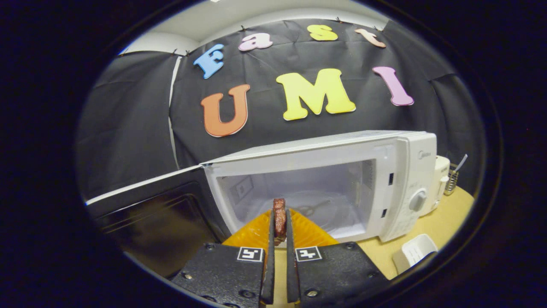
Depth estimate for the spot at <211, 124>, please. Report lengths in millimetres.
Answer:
682 millimetres.
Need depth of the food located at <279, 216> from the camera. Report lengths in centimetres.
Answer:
12.2 centimetres.
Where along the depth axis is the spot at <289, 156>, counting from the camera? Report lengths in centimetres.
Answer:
19.9 centimetres.
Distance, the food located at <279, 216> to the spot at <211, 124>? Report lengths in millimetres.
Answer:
718 millimetres.
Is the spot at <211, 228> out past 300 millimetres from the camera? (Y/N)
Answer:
N.
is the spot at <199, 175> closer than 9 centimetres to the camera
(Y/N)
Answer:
N.
